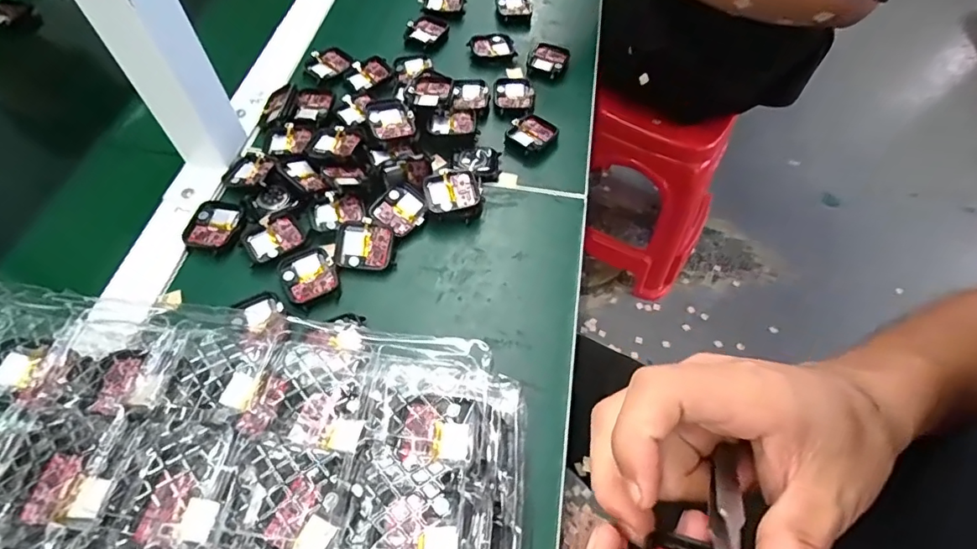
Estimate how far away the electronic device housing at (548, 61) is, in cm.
51.8
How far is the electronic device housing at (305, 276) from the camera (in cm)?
37.3
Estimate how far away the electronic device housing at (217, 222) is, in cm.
39.6
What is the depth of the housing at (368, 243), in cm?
38.7
